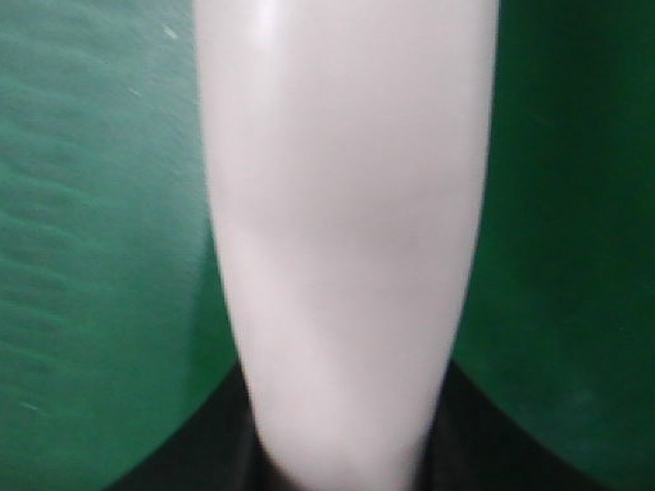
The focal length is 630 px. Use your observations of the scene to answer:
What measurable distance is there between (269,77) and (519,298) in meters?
0.22

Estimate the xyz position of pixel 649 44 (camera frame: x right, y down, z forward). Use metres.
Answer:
(0.126, -0.079, 0.244)

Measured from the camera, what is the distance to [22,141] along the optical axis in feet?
0.93

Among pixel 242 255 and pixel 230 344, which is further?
pixel 230 344

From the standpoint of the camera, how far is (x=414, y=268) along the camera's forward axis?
0.262 ft

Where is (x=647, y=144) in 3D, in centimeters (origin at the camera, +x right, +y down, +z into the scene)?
(12.7, -4.0, 24.8)

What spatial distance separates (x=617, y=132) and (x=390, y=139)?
209 mm

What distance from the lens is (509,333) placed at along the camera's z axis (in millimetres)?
267

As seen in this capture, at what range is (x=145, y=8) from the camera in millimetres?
271

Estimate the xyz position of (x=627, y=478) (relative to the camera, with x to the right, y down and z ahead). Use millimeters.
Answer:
(125, 97, 268)

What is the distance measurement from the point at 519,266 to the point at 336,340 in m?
0.20

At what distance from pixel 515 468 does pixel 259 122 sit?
1.93 inches

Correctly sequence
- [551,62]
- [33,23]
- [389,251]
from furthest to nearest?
1. [33,23]
2. [551,62]
3. [389,251]

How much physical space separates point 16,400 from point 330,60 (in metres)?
0.29

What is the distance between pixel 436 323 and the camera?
8.4 cm

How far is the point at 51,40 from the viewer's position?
0.28 meters

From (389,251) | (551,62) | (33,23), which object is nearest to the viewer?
(389,251)

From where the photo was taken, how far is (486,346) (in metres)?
0.27

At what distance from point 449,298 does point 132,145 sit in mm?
224

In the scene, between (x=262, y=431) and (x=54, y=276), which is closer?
(x=262, y=431)

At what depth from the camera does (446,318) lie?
0.281 ft

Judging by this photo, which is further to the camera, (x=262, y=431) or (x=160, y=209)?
(x=160, y=209)

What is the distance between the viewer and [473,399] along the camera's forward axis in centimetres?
9.1
